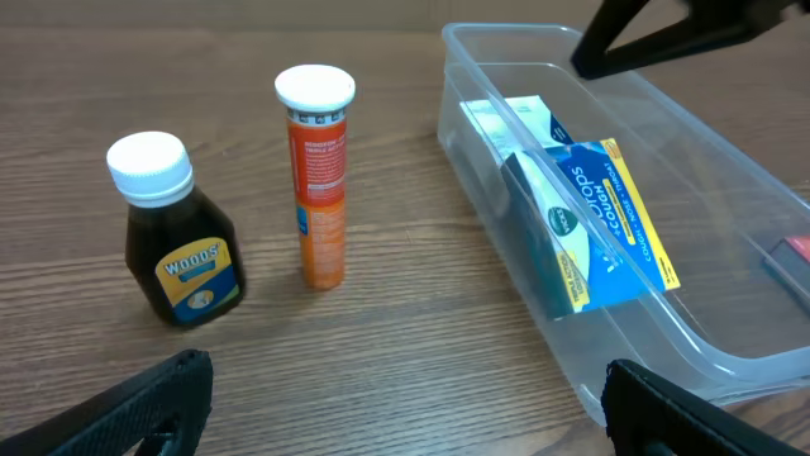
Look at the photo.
**Question:** Which way, and how far, should the hand shift sideways to be centered on the container located at <718, 331>?
1) right: 21.2 cm 2) left: 21.2 cm
**Answer:** 1

**Question:** In which direction and by how much should the end effector translate sideways to align with the bottle located at <184, 260>?
1) left: 10.8 cm 2) right: 10.8 cm
**Answer:** 1

**Question:** If the gripper moves 9 cm in the direction it points, is it still short of the container located at <718, 331>, or not?
1) No 2) Yes
**Answer:** 2

**Question:** What depth does the camera see the bottle located at <184, 260> at?
1) 11.9 cm 2) 19.9 cm
**Answer:** 2

